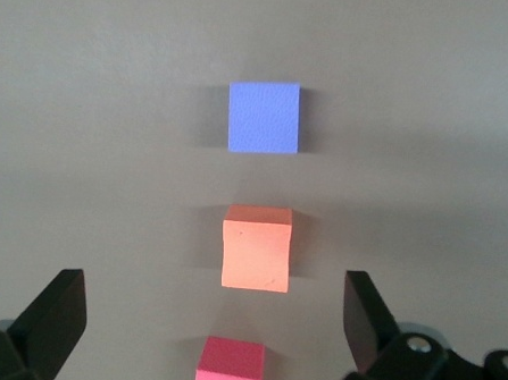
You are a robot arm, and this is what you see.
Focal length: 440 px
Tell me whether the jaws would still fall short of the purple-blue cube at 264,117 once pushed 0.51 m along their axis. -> no
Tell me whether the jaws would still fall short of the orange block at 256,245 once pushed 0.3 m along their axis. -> no
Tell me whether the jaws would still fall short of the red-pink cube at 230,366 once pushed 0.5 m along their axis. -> no
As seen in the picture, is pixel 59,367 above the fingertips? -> No.
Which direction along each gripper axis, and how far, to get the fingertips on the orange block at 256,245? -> In the end effector's own frame, reaching the orange block at 256,245 takes a move of 0.022 m right, 0.061 m down and 0.222 m forward.
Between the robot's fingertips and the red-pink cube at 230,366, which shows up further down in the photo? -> In the photo, the red-pink cube at 230,366 appears further down.
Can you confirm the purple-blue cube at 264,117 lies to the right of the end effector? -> yes
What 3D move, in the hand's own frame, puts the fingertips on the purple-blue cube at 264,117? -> Measured from the fingertips in the gripper's own frame, the purple-blue cube at 264,117 lies 0.029 m right, 0.054 m up and 0.220 m forward.
